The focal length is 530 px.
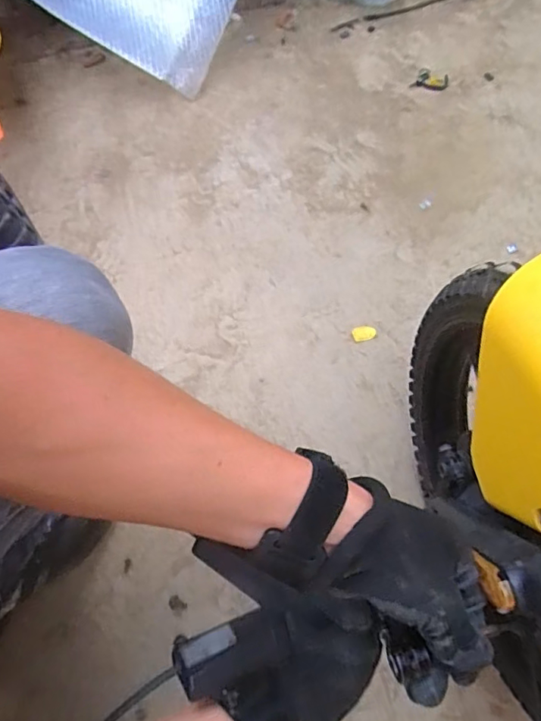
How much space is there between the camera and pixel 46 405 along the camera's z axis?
0.688 feet

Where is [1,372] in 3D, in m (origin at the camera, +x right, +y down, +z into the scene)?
(-0.103, 0.005, 0.201)

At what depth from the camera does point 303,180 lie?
85.4cm

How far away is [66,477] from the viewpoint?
0.23 meters

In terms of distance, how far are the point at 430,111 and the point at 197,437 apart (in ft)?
2.87

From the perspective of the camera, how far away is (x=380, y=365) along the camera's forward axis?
0.72 m

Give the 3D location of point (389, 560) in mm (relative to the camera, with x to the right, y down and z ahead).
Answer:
(60, 101, 270)

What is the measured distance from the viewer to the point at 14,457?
0.21m

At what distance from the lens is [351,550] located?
272mm

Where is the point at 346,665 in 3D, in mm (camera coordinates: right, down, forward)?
(51, 206, 358)

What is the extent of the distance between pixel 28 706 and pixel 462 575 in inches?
19.21

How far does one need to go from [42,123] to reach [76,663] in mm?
828

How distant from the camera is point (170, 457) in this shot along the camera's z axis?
0.24 meters

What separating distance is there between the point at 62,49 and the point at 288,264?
2.057 feet

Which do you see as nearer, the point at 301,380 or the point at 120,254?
the point at 301,380

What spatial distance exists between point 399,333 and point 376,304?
56 mm

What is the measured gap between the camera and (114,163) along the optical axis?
874 millimetres

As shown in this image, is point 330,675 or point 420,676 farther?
point 330,675

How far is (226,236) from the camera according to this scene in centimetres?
81.0

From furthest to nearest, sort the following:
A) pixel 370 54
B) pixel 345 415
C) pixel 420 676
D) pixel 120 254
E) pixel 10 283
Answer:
pixel 370 54
pixel 120 254
pixel 345 415
pixel 420 676
pixel 10 283

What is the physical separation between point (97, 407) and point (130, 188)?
705mm

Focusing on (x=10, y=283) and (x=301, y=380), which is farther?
(x=301, y=380)

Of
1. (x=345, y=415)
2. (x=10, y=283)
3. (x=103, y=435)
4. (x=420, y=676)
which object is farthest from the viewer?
(x=345, y=415)
